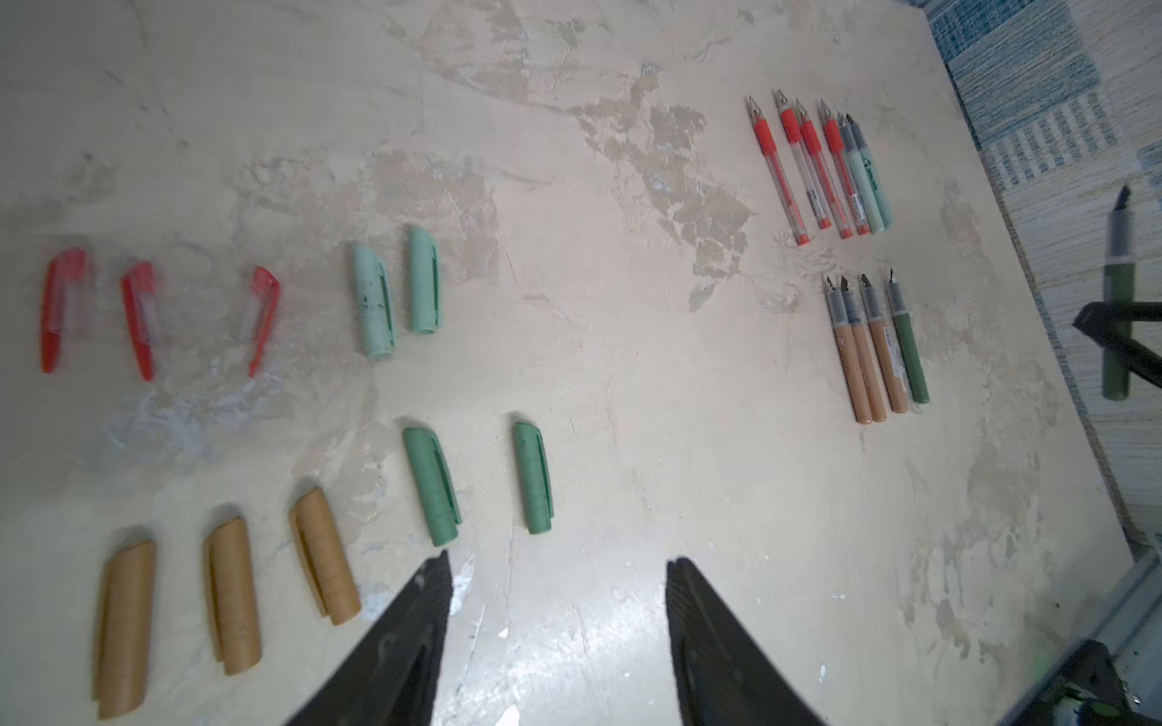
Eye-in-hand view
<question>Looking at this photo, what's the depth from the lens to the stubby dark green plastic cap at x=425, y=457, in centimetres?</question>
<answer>From the viewpoint of this photo, the stubby dark green plastic cap at x=425, y=457 is 21 cm away.</answer>
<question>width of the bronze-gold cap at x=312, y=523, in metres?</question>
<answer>The width across the bronze-gold cap at x=312, y=523 works out to 0.02 m.</answer>
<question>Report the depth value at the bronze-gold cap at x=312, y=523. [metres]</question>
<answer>In camera coordinates, the bronze-gold cap at x=312, y=523 has a depth of 0.19 m.</answer>
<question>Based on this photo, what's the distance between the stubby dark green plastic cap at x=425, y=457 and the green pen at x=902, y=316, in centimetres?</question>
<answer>The distance from the stubby dark green plastic cap at x=425, y=457 to the green pen at x=902, y=316 is 45 cm.</answer>
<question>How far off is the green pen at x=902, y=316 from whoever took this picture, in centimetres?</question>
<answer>The range from the camera to the green pen at x=902, y=316 is 39 cm.</answer>
